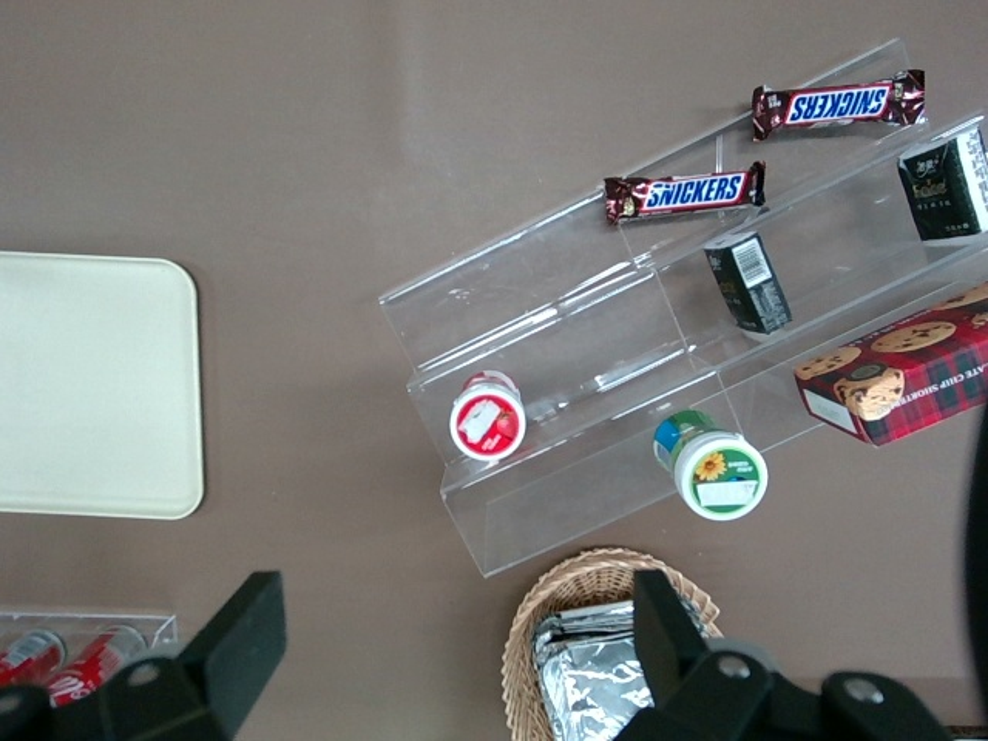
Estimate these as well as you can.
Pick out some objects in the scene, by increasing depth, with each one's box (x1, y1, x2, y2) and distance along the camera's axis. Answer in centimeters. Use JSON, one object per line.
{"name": "white jar with green label", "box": [653, 411, 767, 522], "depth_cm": 35.5}
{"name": "white jar with red label", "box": [449, 370, 526, 462], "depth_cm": 40.3}
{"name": "small black box", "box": [704, 232, 792, 335], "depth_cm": 44.2}
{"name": "Snickers candy bar", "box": [604, 162, 766, 224], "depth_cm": 50.1}
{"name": "silver foil package", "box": [533, 601, 707, 741], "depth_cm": 51.7}
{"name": "clear plastic display rack", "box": [380, 114, 988, 576], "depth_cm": 56.5}
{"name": "woven basket", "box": [502, 548, 721, 741], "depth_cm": 59.1}

